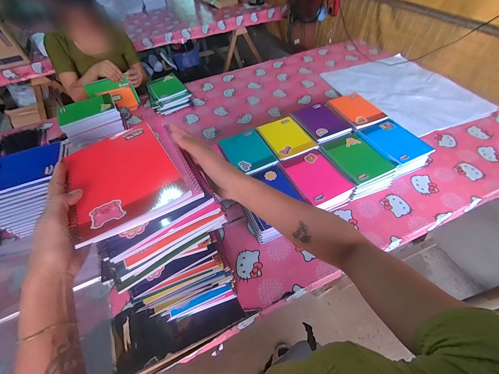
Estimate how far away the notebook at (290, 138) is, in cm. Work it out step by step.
Edge pixels: (256, 129), (317, 145)
True size ~ 23.4 cm
Size in pixels = sqrt((317 - 256)**2 + (145 - 129)**2) = 63 px
Focal length ~ 230 px
Depth = focal length * true size / size in pixels = 230 * 23.4 / 63 = 85.4 cm
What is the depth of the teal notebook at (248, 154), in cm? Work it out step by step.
Edge pixels: (218, 142), (278, 162)
True size ~ 22.7 cm
Size in pixels = sqrt((278 - 218)**2 + (162 - 142)**2) = 63 px
Depth = focal length * true size / size in pixels = 230 * 22.7 / 63 = 82.9 cm
